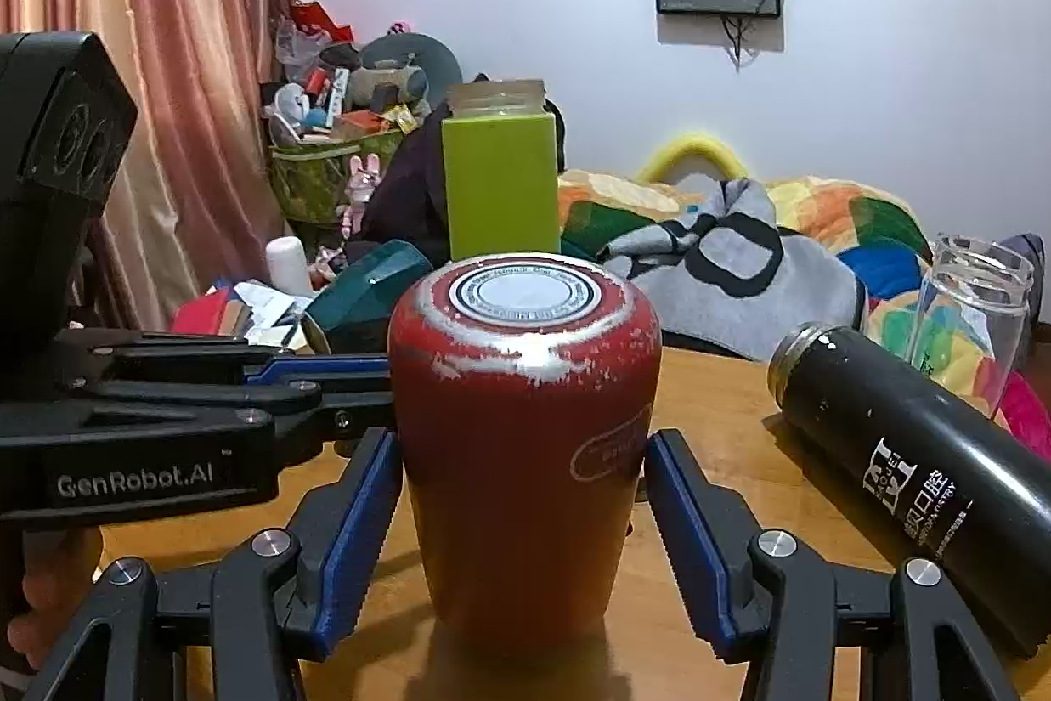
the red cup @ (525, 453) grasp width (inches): 2.1
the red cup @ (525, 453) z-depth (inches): 3.7
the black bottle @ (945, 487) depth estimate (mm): 144
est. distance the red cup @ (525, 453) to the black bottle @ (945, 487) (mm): 176
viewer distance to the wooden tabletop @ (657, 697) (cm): 13.4
